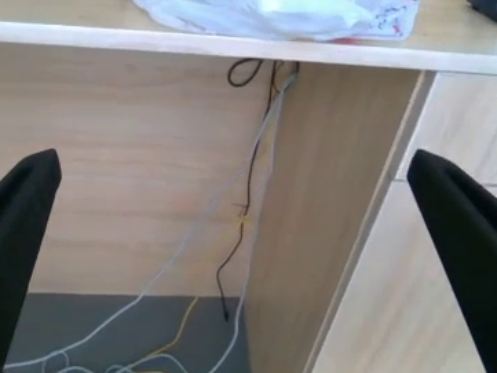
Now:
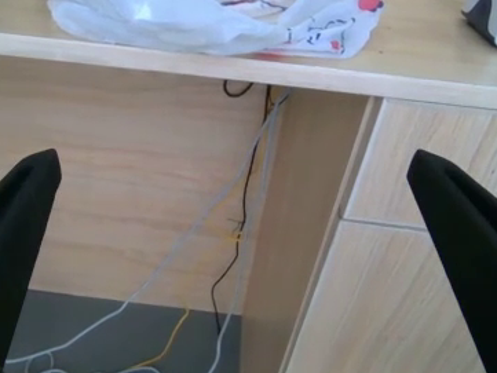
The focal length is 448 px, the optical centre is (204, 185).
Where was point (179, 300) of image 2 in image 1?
[188, 289]
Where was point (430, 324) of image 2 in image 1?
hidden
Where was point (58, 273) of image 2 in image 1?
[66, 272]
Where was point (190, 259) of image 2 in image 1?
[196, 247]
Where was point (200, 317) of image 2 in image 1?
[208, 302]
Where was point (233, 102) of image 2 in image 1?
[237, 92]
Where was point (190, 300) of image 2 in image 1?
[198, 287]
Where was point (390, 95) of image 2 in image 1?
[444, 69]
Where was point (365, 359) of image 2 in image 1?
[401, 308]
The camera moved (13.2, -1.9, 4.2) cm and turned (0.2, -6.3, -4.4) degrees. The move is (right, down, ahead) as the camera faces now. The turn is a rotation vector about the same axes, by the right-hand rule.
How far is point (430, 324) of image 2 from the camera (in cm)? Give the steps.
In image 1: hidden, so can't triangulate
Estimated depth ≈ 51.6 cm
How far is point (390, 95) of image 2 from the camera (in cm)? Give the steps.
In image 1: (444, 69)
Lens distortion: small
With the camera's turn undone = (444, 69) rotated by (-0.2, 6.3, 4.4) degrees = (520, 85)
Parallax in x = 520 − 390 = 130 px
Pixels from centre = 520 − 204 = 316 px
Depth = (focal length × move right − pixels from centre × move ahead) ÷ parallax = (448 × 13.2 − 316 × 4.2) ÷ 130 = (5913.6 − 1327.2) ÷ 130 = 4586.4 ÷ 130 = 35.3 cm
